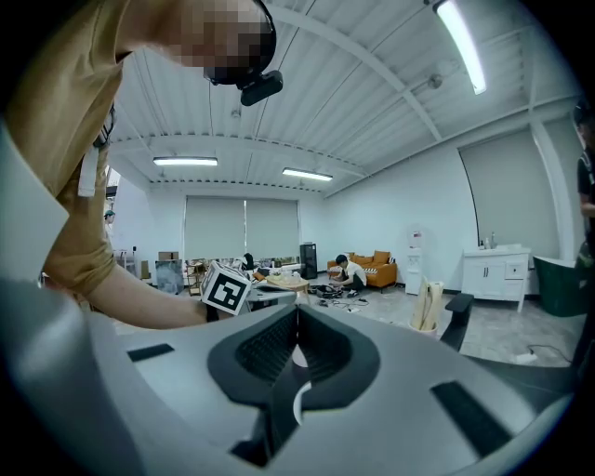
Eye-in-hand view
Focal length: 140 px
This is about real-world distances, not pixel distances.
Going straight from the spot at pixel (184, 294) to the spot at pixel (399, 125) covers 5.4 meters.
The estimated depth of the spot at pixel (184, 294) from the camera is 2.6 meters.
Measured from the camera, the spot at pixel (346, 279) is 2.8 meters away.
